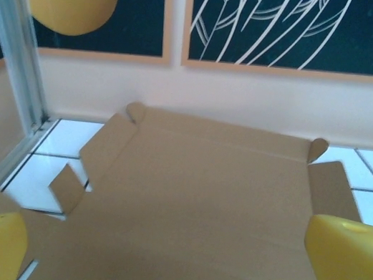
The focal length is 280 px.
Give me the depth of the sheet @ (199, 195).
36.0 centimetres
